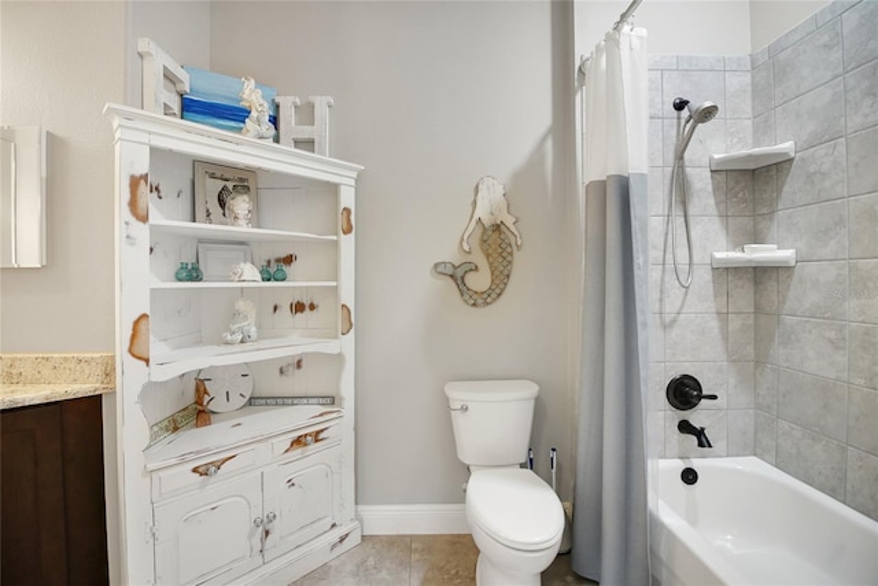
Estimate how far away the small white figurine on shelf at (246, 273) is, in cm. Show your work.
Endpoints: (231, 274), (261, 275)
Physical span ≈ 12.6 cm
Apparent span = √((261 - 231)² + (275 - 274)²) = 30 px
Focal length ≈ 380 px
Distance = focal length × physical span / apparent span = 380 × 12.6 / 30 = 159.6 cm
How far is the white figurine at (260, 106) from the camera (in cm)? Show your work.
Endpoints: (253, 78), (254, 138)
Physical span ≈ 25.6 cm
Apparent span = √((254 - 253)² + (138 - 78)²) = 60 px
Distance = focal length × physical span / apparent span = 380 × 25.6 / 60 = 162.1 cm
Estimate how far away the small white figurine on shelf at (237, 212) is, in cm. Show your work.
Endpoints: (239, 194), (239, 226)
Physical span ≈ 14.0 cm
Apparent span = 226 - 194 = 32 px
Distance = focal length × physical span / apparent span = 380 × 14.0 / 32 = 166.2 cm
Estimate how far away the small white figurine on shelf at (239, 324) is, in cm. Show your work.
Endpoints: (241, 298), (241, 343)
Physical span ≈ 19.9 cm
Apparent span = 343 - 298 = 45 px
Distance = focal length × physical span / apparent span = 380 × 19.9 / 45 = 168.0 cm
